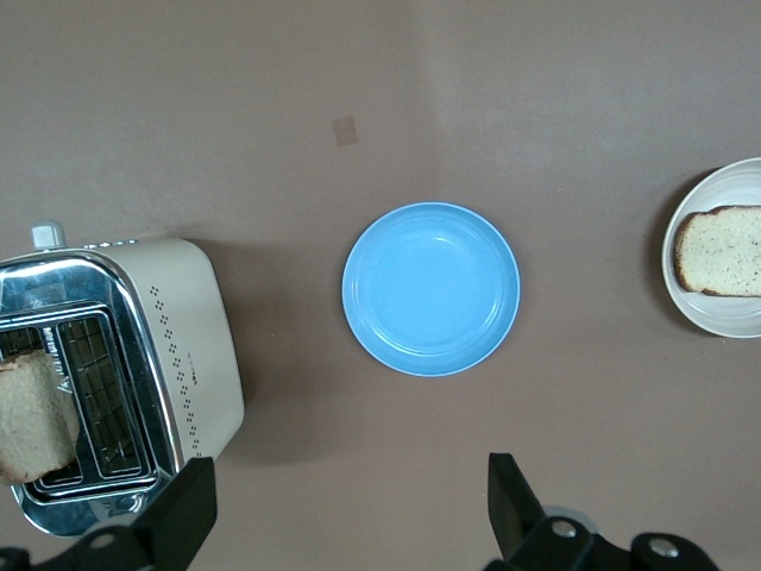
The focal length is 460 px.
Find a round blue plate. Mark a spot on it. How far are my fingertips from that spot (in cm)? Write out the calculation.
Where the fingertips would meet: at (355, 464), depth ≈ 16.4 cm
Round blue plate: at (431, 289), depth ≈ 53.2 cm
Forward = object depth - fingertip depth = 53.2 - 16.4 = 36.8 cm
Right of the fingertips ≈ 6.4 cm
Down from the fingertips ≈ -6.3 cm
Total distance = sqrt(forward^2 + right^2 + down^2) = sqrt(36.8^2 + 6.4^2 + (-6.3)^2) = 37.9 cm
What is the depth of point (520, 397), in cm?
56.0
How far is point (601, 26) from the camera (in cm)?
48.7
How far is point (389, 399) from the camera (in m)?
0.56
